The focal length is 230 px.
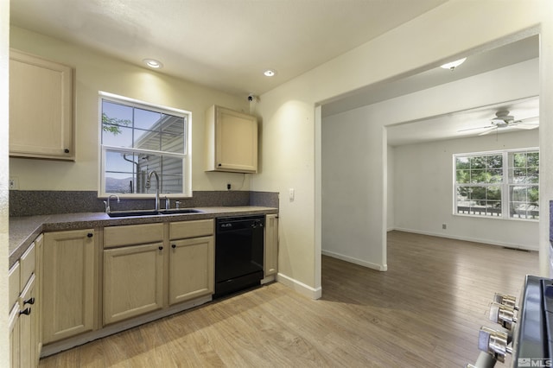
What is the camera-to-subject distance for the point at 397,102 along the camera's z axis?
340 centimetres

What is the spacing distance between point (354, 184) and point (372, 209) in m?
0.54

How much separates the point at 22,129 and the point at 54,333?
5.13 feet

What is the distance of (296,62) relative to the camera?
99.4 inches

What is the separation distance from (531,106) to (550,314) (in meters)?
4.63

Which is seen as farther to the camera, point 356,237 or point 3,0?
point 356,237

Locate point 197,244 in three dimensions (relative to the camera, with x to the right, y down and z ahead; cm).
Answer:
(-81, 62, 233)

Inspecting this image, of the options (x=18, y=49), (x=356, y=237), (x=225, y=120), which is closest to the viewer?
(x=18, y=49)

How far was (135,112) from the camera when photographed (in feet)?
8.69

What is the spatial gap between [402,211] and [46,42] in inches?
313

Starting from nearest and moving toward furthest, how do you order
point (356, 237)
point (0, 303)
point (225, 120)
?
point (0, 303) → point (225, 120) → point (356, 237)

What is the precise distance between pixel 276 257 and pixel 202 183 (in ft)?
4.64

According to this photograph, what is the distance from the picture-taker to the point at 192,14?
180 cm

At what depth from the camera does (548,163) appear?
1.30 metres

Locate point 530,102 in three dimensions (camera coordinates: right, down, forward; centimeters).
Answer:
(363, -116, 324)

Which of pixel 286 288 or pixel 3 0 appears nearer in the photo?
pixel 3 0

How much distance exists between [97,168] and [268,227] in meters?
1.97

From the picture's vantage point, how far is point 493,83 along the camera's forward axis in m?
2.61

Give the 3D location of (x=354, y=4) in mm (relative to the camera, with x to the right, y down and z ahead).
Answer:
(588, -1349, 1710)

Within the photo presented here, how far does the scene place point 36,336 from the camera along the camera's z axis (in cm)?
145

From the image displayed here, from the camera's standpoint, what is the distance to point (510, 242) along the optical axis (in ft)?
16.6

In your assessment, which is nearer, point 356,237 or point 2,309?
point 2,309

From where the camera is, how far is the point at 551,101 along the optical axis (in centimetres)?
129
